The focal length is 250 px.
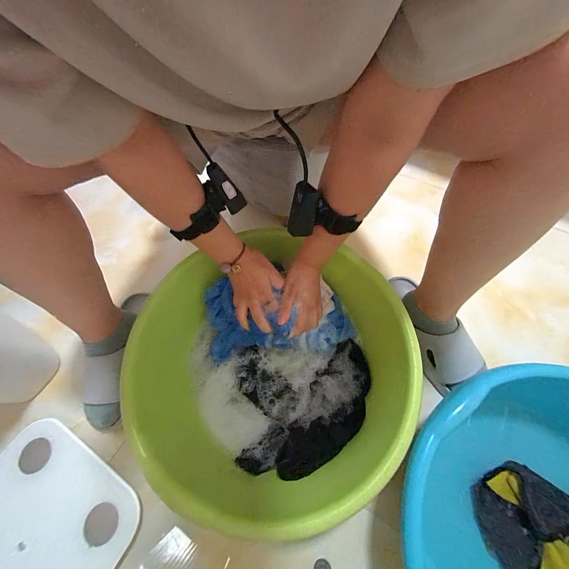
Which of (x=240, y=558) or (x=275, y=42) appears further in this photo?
(x=240, y=558)

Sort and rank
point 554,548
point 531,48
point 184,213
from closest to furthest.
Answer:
point 531,48 < point 184,213 < point 554,548

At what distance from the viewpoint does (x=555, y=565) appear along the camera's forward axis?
37.4cm

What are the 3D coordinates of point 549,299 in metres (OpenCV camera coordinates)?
(0.627, 0.036, 0.603)

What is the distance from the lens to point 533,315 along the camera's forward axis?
59.0 cm

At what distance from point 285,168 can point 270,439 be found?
0.537 metres

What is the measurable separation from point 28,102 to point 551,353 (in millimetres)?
881

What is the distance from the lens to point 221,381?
51.5 centimetres

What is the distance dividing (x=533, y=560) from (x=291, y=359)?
46.6 cm

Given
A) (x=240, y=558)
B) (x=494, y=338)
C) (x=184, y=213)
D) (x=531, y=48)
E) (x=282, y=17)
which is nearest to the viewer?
(x=282, y=17)

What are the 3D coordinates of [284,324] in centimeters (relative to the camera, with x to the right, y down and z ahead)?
(0.0, 7.0, 44.2)

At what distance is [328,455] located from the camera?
1.381 feet

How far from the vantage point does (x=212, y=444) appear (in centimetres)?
45.3

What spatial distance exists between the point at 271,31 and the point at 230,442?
54.2 centimetres

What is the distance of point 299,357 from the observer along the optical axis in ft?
1.745

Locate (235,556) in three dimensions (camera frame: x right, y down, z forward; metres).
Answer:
(-0.127, 0.707, 0.661)

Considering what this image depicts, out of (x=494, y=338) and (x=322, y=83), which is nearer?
(x=322, y=83)

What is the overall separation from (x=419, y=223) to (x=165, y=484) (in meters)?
0.783

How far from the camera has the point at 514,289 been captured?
2.039ft

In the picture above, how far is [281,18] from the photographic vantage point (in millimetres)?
154

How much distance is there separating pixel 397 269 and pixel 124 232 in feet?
2.513

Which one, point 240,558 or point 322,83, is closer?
point 322,83

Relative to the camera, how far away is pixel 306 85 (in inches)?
7.67
